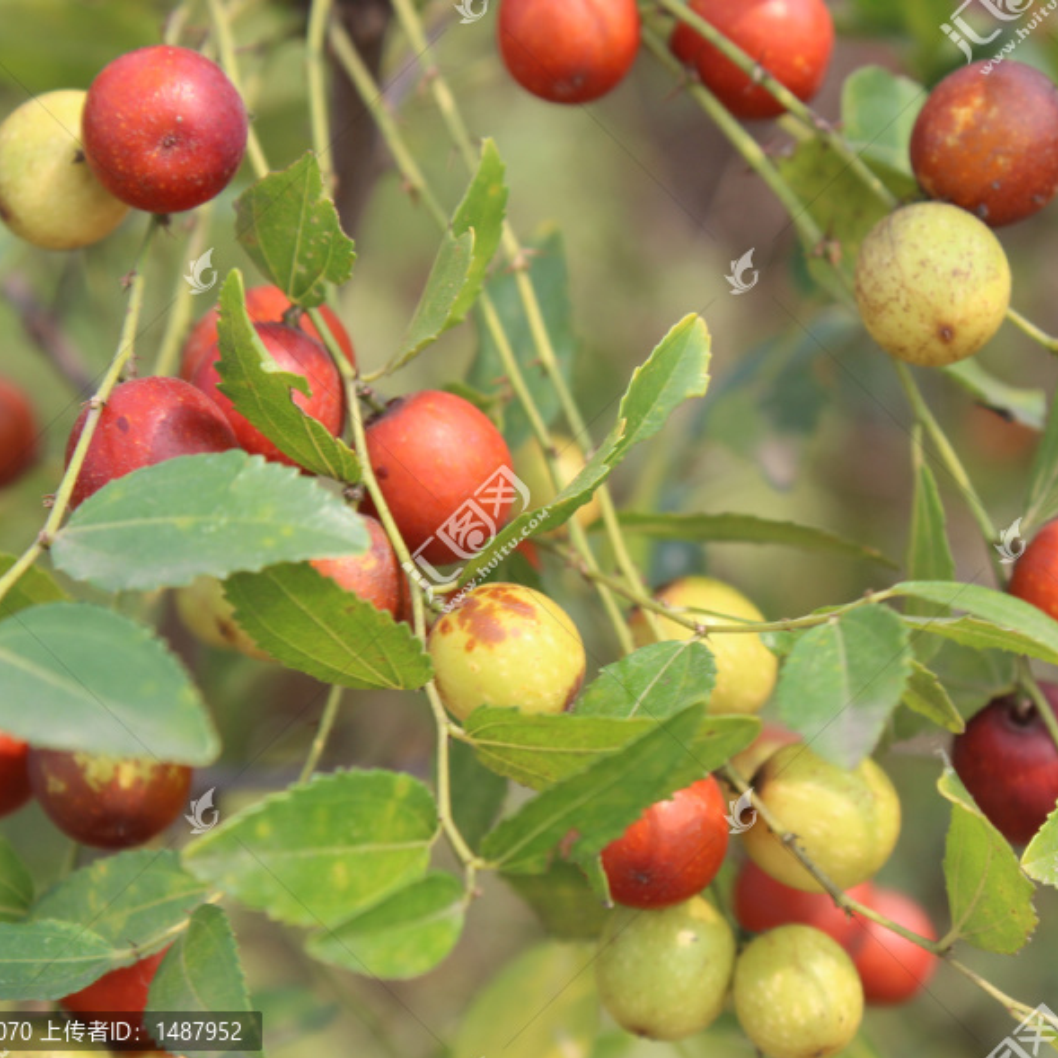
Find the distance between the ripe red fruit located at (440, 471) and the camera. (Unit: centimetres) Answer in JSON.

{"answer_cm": 21.0}

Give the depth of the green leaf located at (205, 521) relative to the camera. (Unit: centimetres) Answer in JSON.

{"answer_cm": 18.7}

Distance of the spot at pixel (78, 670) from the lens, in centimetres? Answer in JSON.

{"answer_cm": 17.8}

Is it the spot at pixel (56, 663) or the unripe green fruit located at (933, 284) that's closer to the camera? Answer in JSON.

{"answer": "spot at pixel (56, 663)"}

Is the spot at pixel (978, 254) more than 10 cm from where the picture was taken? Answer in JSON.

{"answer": true}

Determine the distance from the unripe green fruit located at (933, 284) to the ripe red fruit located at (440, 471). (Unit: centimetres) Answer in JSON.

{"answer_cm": 6.6}

